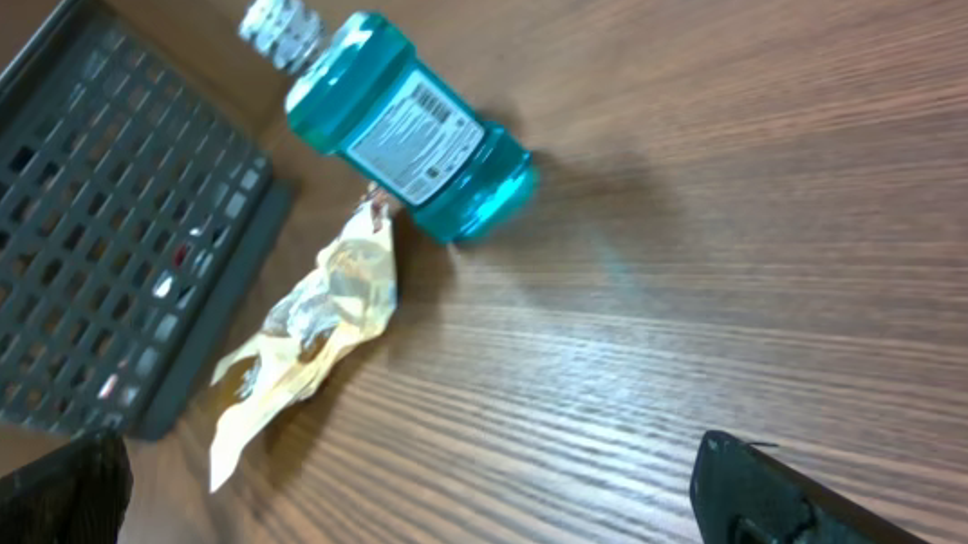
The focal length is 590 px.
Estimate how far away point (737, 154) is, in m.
0.25
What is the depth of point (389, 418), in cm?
32.5
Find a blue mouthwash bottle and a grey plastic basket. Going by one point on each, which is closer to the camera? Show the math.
Blue mouthwash bottle: pixel (378, 114), depth ≈ 30.9 cm
Grey plastic basket: pixel (46, 286), depth ≈ 50.2 cm
Compare the depths: 30.9 < 50.2
Closer to the camera: blue mouthwash bottle
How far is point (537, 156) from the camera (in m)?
0.35
